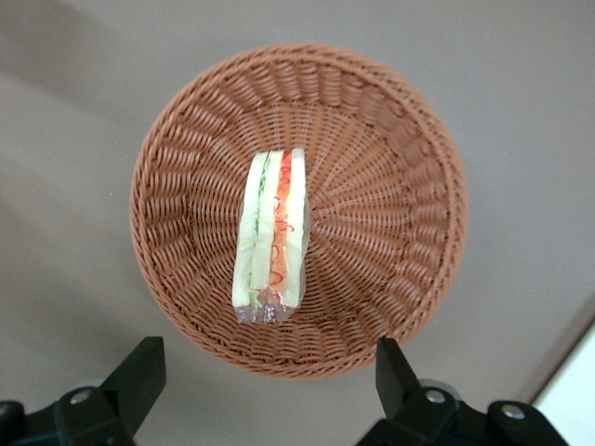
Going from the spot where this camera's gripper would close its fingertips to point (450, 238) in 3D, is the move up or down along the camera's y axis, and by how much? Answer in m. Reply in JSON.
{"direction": "up", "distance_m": 0.044}

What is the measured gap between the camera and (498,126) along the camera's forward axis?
1.132 ft

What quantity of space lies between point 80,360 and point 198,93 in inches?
12.81

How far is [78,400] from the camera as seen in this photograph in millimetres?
101

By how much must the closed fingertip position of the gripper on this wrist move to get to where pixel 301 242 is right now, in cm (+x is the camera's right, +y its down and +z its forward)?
(1.3, -4.2, 10.5)

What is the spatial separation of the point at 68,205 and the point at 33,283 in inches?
3.87

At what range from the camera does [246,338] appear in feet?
1.149

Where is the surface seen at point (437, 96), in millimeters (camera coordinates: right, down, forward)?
(132, -126, 344)

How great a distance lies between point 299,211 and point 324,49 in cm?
13.5

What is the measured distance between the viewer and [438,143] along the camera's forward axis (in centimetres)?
29.3

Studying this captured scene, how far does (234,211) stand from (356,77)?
0.165 metres

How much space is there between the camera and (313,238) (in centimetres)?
35.5

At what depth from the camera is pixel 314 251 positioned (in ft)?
1.171

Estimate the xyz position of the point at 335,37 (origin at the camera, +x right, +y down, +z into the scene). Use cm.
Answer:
(3.3, -18.1, 34.2)

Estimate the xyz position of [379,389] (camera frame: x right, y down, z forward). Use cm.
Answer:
(3.1, 6.3, 13.9)

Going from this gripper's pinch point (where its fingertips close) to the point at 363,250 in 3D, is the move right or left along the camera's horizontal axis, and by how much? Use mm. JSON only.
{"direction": "right", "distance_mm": 75}

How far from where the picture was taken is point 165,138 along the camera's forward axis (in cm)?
31.5

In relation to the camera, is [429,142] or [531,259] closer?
[429,142]

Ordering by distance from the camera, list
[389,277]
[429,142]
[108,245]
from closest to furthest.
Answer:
1. [429,142]
2. [389,277]
3. [108,245]

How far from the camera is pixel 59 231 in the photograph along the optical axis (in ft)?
1.258

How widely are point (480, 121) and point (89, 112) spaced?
1.272ft

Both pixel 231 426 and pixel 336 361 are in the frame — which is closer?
pixel 336 361

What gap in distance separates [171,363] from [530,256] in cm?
39.6

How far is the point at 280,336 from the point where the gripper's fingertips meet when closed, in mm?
202

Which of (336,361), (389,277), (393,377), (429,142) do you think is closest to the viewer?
(393,377)

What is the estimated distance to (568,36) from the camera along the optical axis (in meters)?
0.331

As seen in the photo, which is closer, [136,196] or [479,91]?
[136,196]
